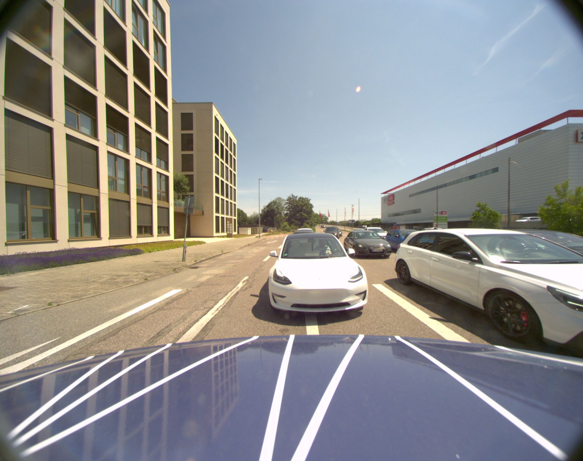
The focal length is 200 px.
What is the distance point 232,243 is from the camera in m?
24.8

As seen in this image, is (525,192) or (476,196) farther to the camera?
(476,196)

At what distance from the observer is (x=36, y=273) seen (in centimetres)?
784

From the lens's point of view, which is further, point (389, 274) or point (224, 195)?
point (224, 195)

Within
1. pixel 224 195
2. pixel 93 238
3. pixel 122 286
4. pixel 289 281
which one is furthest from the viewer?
pixel 224 195

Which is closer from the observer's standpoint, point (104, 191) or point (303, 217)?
point (104, 191)

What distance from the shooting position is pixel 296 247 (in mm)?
5814

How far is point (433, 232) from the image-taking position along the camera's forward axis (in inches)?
1210

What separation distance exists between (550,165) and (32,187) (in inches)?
3681

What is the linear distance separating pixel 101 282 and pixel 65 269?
3429 millimetres

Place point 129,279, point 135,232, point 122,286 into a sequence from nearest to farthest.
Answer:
point 122,286 < point 129,279 < point 135,232

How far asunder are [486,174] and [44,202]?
105 meters

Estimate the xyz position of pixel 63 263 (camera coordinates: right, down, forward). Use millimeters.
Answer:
(-9865, 1310, 8807)

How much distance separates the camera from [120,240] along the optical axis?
53.5 feet

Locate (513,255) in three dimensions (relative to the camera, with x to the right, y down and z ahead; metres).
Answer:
(4.36, 0.44, 4.04)

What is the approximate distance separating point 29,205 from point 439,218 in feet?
193

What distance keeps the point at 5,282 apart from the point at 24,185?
7.21 meters

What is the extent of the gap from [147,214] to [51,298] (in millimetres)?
16190

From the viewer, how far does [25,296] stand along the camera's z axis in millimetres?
5570

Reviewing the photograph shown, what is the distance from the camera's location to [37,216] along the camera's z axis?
37.9ft

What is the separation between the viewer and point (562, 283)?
2554 millimetres

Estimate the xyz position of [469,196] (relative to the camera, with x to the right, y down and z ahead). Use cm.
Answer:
(6919, -1425, 7998)

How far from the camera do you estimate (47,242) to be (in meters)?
11.7
